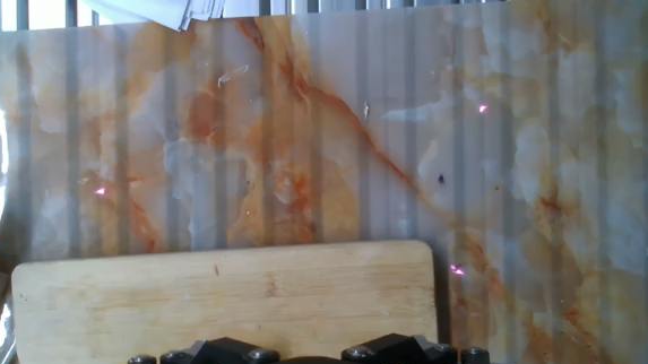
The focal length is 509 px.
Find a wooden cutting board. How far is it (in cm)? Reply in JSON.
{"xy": [238, 305], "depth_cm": 40.5}
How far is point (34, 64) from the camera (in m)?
0.420
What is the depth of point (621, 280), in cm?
43.1
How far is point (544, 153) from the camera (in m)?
0.429
